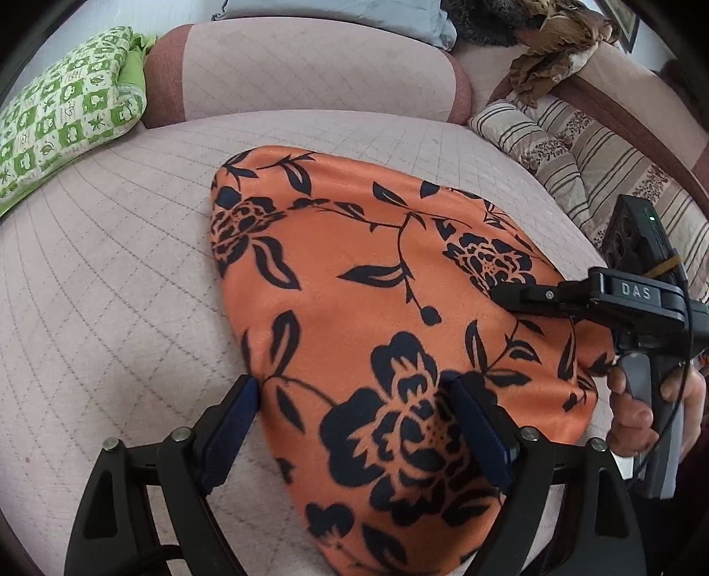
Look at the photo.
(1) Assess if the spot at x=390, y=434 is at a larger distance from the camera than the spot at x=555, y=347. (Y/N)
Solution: N.
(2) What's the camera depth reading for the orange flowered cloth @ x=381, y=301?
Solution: 0.116 m.
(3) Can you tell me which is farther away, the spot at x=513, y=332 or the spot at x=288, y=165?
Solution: The spot at x=288, y=165.
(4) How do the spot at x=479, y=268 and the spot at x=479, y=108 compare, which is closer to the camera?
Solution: The spot at x=479, y=268.
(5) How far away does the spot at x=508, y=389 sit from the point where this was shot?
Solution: 0.106 m.
